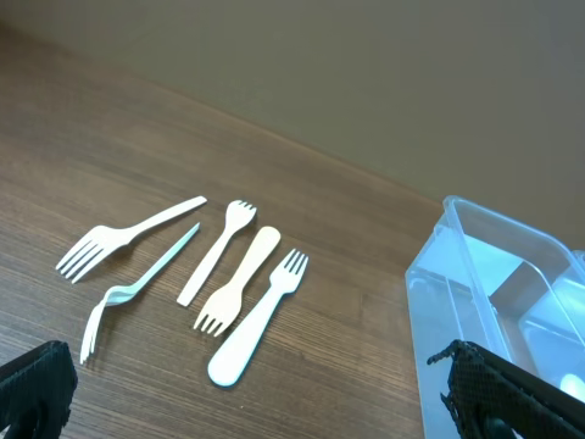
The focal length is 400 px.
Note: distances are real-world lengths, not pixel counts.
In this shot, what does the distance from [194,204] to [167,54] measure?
0.314m

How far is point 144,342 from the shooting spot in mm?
264

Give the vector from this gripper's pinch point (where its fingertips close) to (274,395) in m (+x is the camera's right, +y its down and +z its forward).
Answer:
(-0.005, 0.087, 0.176)

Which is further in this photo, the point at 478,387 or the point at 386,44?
the point at 386,44

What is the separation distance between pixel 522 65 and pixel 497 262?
27.2cm

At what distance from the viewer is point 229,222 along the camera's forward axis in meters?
0.394

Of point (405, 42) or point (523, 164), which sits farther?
point (523, 164)

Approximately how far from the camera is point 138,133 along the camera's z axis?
18.65 inches

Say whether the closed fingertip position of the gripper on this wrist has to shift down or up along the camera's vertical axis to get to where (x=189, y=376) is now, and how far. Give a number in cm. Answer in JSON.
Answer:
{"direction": "down", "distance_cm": 7.0}

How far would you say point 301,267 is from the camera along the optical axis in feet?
1.267

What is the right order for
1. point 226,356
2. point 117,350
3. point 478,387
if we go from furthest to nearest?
point 226,356
point 117,350
point 478,387

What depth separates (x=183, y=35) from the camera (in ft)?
1.873

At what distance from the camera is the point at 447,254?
14.03 inches

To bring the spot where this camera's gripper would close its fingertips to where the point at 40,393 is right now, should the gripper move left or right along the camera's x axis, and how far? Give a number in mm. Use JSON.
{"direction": "left", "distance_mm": 45}

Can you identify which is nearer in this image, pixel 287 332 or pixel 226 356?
pixel 226 356

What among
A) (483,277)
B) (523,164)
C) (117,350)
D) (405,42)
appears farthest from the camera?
(523,164)

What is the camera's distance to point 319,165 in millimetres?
594

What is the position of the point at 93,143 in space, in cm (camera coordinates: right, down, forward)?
(-22.1, -8.5, 42.3)

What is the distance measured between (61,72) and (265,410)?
0.523 metres

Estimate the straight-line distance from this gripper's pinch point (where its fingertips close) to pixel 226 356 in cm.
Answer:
19.6

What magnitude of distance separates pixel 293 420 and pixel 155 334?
0.362 ft

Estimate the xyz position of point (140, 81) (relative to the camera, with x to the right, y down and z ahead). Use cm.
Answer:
(-23.7, -21.6, 60.0)

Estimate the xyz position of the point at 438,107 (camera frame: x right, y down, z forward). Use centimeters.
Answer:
(20.3, -15.6, 56.9)

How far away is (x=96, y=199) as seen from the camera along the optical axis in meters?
0.357

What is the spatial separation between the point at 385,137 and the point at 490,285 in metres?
0.262

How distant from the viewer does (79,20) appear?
22.90 inches

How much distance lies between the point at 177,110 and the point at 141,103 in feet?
0.164
